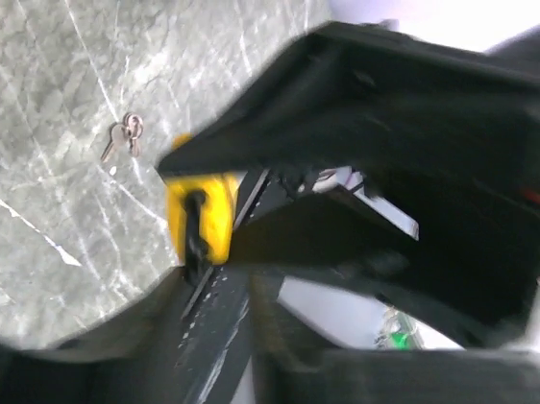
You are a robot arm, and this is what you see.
L/R of the key seen at [120, 138] w.r.t. gripper:
Left
gripper tip distance to the yellow padlock:
3.5 centimeters
the key seen at [120, 138] approach depth from the gripper tips:
20.4 centimeters
